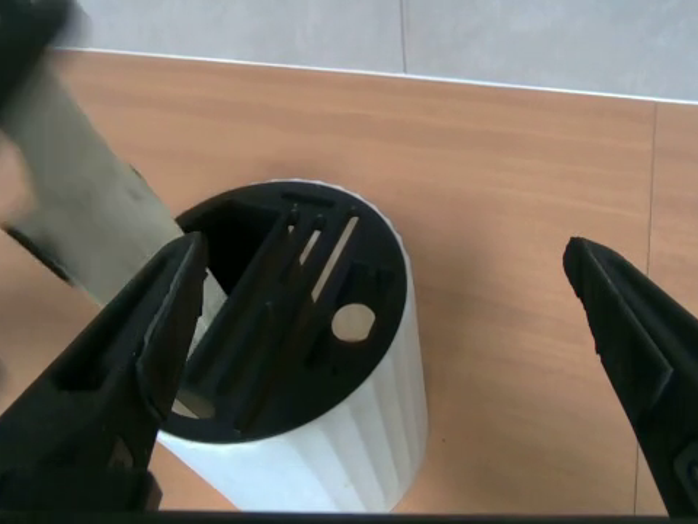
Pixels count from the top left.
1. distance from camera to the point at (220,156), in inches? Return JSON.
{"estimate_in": 26.3}
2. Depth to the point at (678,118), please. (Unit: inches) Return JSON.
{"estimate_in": 20.8}
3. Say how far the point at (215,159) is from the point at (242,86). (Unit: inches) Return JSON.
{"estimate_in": 6.2}
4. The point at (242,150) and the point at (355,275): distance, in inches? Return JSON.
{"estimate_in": 19.6}
